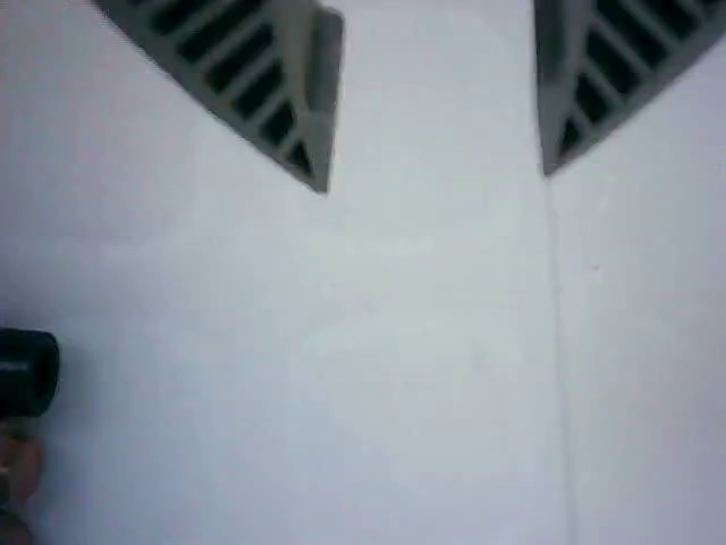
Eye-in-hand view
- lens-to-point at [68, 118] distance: 24.1 centimetres.
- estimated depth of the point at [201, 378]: 24.5 centimetres.
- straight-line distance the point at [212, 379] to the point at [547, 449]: 16.1 centimetres.
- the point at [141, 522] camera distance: 24.9 centimetres.
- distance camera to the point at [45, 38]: 24.0 centimetres.
